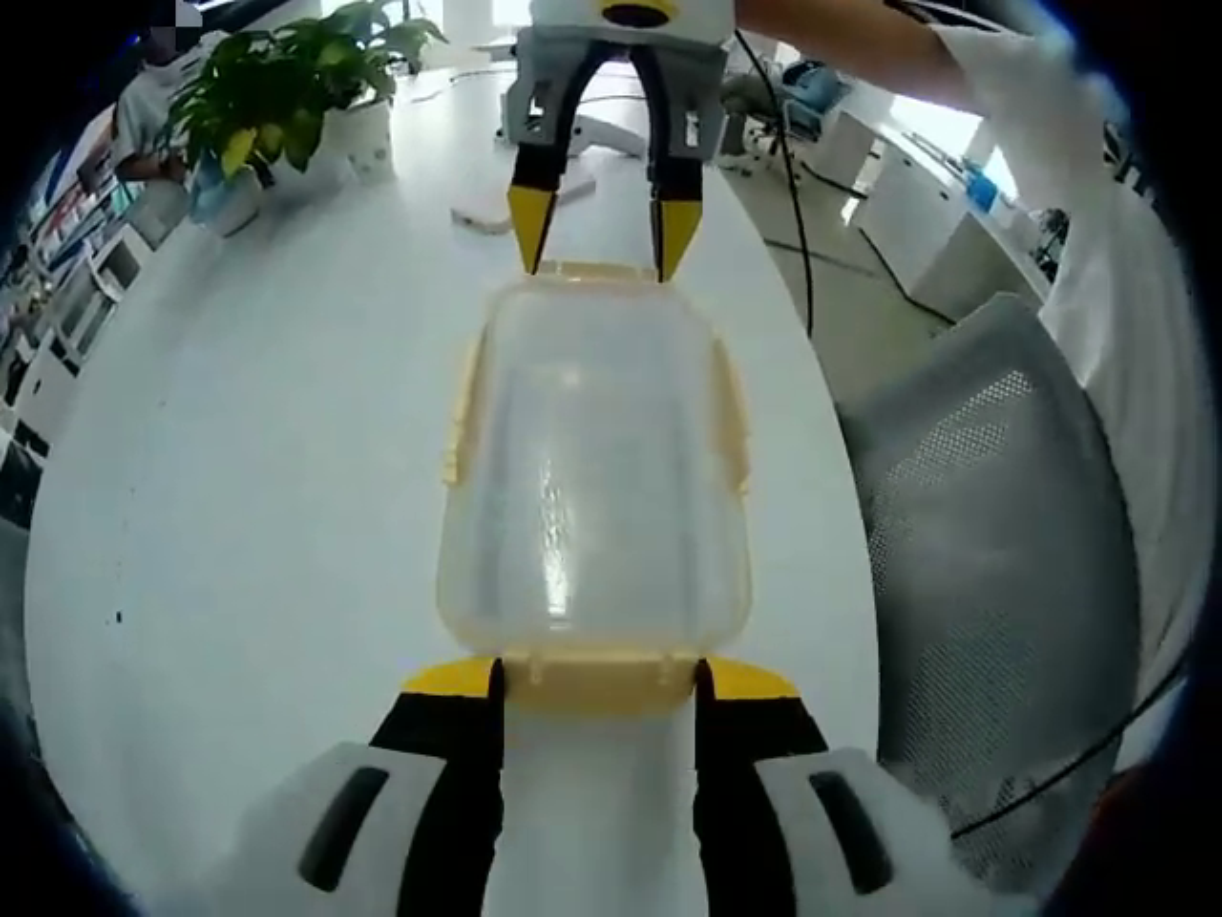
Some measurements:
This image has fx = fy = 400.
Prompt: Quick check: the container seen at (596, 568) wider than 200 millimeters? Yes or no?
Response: No

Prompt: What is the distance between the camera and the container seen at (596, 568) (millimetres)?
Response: 180 millimeters

